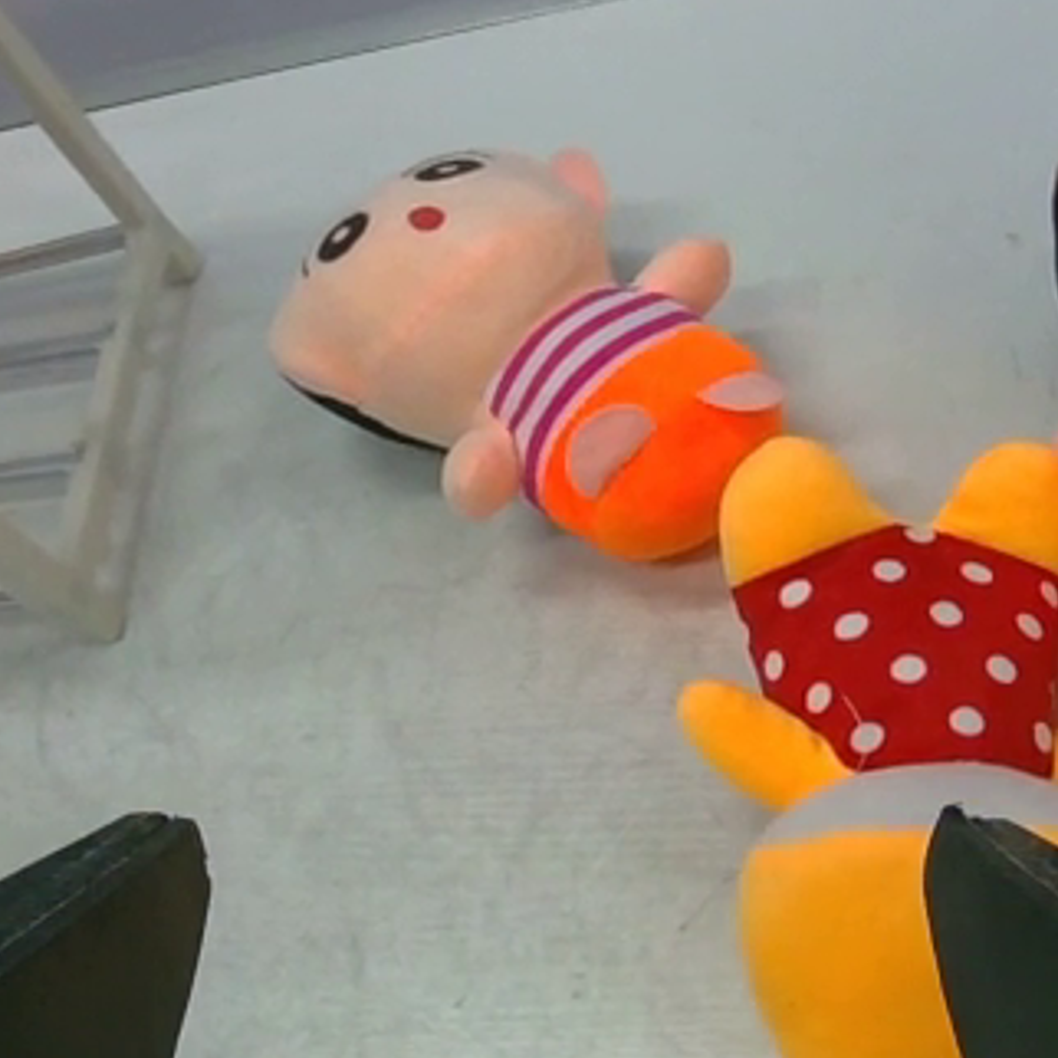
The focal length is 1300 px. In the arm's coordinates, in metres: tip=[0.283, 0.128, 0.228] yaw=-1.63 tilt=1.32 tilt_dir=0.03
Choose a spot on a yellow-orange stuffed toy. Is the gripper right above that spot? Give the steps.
Yellow-orange stuffed toy: at (905, 642)
Spot straight below the gripper: (765, 1037)
Error right in the picture ≈ 0.039 m
Error up in the picture ≈ 0.097 m
Picture right, in the arm's axes = (cos(yaw), sin(yaw)) = (cos(-1.63), sin(-1.63)) = (-0.059, -0.998)
Picture up, in the arm's axes = (-sin(yaw), cos(yaw)) = (0.998, -0.059)
Move = error right · picture right + error up · picture up = 0.039 · (-0.059, -0.998) + 0.097 · (0.998, -0.059) = (0.095, -0.045) m
New position = tip + move = (0.283, 0.128) + (0.095, -0.045) = (0.378, 0.083) m
Length of the move = √(0.095² + (-0.045)²) = 0.105 m
Lined up (within 0.02 m)? 0.105 ≥ 0.02, so no
